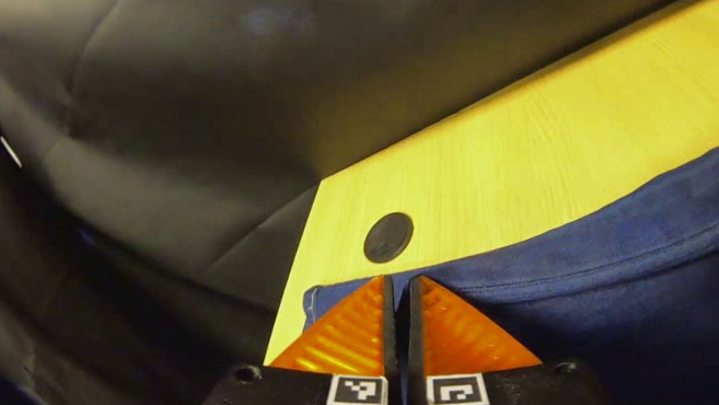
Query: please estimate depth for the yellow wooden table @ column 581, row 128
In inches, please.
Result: 8.4 inches
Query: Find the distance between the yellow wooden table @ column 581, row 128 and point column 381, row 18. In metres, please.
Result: 0.180 metres
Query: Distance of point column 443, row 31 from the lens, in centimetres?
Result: 23.1 centimetres
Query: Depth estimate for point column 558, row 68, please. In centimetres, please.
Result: 24.5 centimetres
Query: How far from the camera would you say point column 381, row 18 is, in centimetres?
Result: 22.9 centimetres
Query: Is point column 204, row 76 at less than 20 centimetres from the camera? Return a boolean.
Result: false
